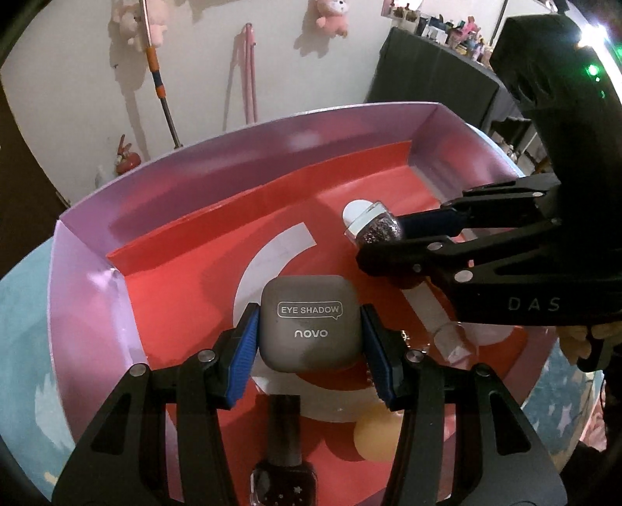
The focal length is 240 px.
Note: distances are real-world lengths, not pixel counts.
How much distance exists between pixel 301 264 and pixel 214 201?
70mm

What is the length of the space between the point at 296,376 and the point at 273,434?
3.7 centimetres

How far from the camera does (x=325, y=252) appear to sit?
0.161 meters

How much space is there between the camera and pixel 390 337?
0.086 metres

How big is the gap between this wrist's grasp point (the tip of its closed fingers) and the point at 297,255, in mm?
41

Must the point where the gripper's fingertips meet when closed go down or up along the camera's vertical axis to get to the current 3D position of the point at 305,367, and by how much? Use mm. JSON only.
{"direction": "down", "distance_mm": 18}

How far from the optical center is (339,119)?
0.144m

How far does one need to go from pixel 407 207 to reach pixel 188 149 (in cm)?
16.4

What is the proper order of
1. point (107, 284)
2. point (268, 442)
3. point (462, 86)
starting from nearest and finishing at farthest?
point (268, 442), point (107, 284), point (462, 86)

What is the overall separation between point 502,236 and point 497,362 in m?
0.124

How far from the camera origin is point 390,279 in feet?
0.510

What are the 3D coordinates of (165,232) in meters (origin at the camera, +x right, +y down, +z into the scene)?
(-0.088, -0.010, 0.128)

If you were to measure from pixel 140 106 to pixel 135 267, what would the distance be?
97.5 centimetres

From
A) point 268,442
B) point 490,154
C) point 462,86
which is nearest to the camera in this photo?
point 268,442

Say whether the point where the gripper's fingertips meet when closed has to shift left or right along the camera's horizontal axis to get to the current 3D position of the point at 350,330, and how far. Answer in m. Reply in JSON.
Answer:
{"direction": "right", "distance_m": 0.019}

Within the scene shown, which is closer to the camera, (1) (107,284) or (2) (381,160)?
(1) (107,284)

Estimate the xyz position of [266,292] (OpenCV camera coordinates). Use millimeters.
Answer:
(-20, 21, 112)

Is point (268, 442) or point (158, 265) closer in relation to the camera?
point (268, 442)

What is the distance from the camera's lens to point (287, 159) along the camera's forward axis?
0.151 m

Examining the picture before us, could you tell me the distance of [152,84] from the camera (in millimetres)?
622

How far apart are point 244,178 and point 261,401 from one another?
0.440 feet

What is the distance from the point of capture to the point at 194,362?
2.75 inches

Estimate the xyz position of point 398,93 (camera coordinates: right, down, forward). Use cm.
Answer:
(48.4, -83.4, 104.0)

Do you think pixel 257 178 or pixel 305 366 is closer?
pixel 305 366

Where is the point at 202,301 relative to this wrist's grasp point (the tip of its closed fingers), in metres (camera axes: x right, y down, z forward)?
(-0.066, -0.002, 0.005)

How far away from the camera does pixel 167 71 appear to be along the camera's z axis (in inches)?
24.25

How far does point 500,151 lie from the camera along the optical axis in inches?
11.23
